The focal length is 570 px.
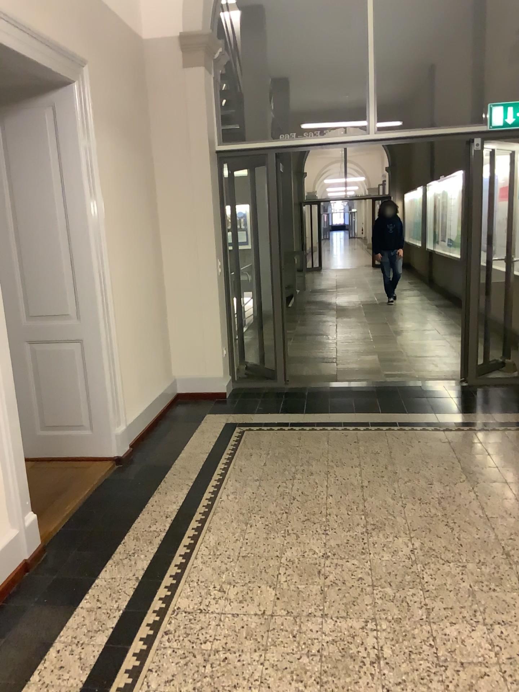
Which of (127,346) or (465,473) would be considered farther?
(127,346)

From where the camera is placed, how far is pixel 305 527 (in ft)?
9.45

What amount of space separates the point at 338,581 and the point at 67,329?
2.24m

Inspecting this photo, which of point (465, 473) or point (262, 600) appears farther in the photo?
point (465, 473)

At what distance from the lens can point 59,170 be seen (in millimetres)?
3443

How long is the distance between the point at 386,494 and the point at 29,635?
1.87m

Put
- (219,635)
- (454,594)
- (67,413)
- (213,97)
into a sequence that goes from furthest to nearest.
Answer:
1. (213,97)
2. (67,413)
3. (454,594)
4. (219,635)

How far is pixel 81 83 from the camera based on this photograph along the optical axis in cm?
335

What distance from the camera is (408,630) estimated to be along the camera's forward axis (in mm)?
2129

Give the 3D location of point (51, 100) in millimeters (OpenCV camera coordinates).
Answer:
(-1211, -1394, 3361)

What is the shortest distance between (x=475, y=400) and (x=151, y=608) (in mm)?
3198

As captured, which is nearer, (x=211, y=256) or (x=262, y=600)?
(x=262, y=600)

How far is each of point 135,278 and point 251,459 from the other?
1.65 m

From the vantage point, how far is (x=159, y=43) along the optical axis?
458 cm

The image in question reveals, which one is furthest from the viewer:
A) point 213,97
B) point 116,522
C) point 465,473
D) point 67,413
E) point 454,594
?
point 213,97

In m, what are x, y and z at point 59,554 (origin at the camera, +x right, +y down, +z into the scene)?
(-0.94, 1.02, 2.71)

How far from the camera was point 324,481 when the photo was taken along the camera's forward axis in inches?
133

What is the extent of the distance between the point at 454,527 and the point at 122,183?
120 inches

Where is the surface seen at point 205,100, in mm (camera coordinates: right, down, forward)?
(-431, -1940, 4676)

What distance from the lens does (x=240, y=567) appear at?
257 centimetres

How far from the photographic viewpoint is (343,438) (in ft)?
13.3

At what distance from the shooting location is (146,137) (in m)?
4.68

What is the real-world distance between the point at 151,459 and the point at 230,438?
61 cm
